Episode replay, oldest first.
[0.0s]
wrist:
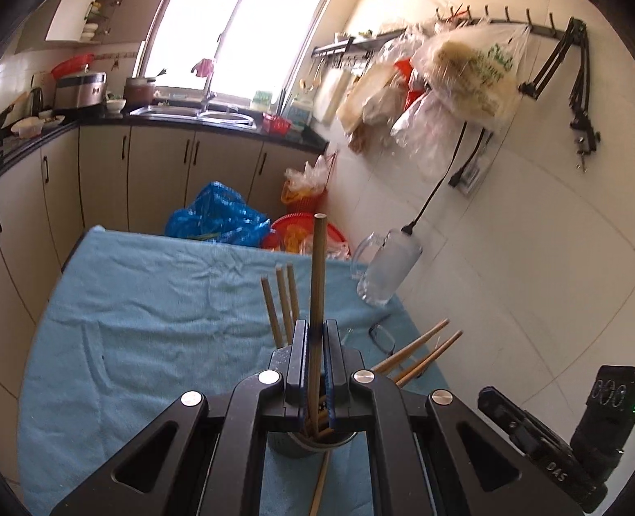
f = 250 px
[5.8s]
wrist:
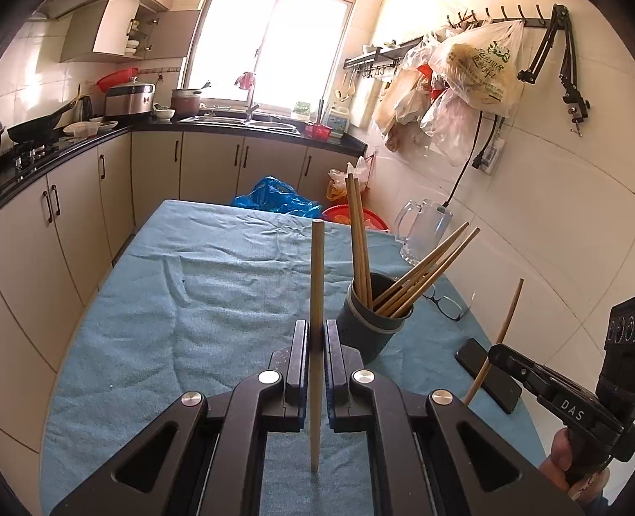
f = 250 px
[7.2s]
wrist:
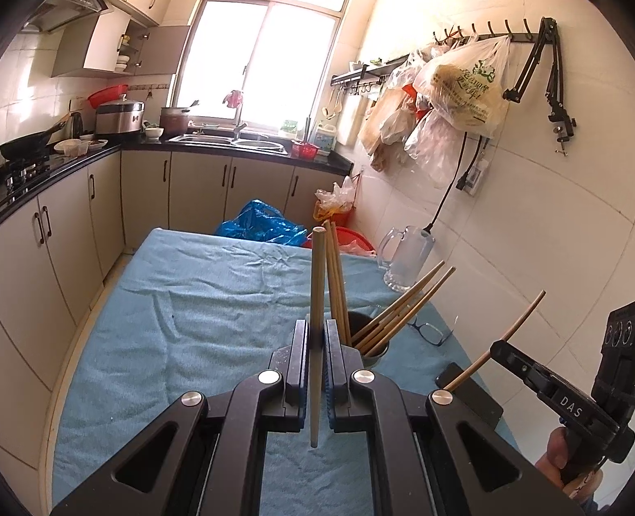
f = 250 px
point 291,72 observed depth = 1.568 m.
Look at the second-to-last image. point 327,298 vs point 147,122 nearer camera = Point 327,298.
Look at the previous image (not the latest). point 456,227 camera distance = 0.710 m.
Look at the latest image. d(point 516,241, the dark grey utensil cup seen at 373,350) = 0.489 m.
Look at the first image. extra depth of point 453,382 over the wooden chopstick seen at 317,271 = 0.402 m.
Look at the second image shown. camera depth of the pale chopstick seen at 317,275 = 0.111 m.
